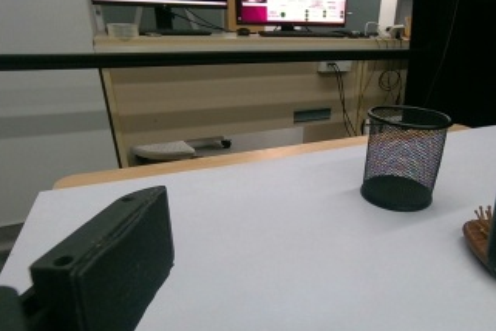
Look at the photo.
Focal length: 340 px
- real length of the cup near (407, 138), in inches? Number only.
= 4.9
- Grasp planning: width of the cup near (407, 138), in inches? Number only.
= 3.1
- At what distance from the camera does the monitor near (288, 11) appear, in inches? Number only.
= 68.5
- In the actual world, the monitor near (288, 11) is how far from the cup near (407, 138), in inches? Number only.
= 64.4
